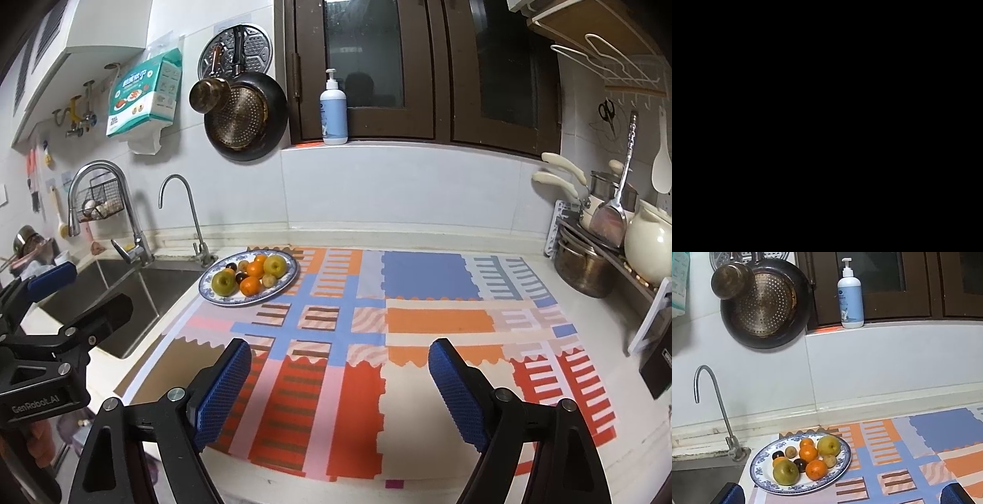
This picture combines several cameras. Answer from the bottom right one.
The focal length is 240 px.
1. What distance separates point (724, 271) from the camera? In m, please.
0.444 m.
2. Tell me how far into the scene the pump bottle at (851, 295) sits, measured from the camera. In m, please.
0.572 m.
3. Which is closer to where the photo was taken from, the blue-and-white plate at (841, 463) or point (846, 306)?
The blue-and-white plate at (841, 463).
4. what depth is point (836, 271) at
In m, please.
0.611 m.
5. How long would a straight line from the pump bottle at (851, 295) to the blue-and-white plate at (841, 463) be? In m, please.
0.398 m.
